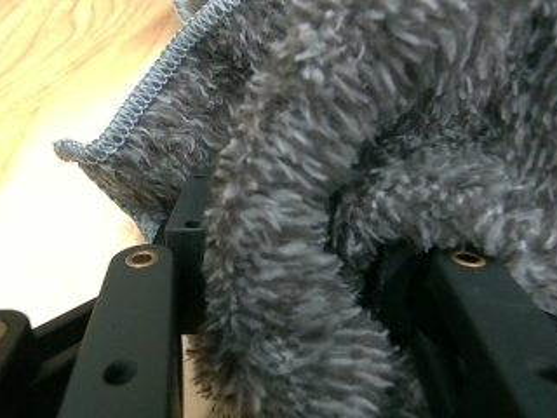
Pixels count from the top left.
What's the camera depth reading for the surface at [472, 262]? Measure in metres. Roughly is fine.
Answer:
Approx. 0.07 m
What's the camera depth reading for the surface at [289, 296]? Measure in metres. Roughly is fine.
Answer:
Approx. 0.07 m
What's the camera depth reading for the surface at [87, 241]? Measure in metres. Roughly is fine.
Answer:
Approx. 0.11 m
What's the camera depth reading for the surface at [458, 176]? Measure in metres. Roughly is fine.
Answer:
Approx. 0.08 m
What's the camera depth reading for the surface at [42, 82]? Measure in metres. Roughly is fine.
Answer:
Approx. 0.13 m
What's the camera depth reading for the surface at [80, 68]? Measure in metres. Roughly is fine.
Answer:
Approx. 0.13 m
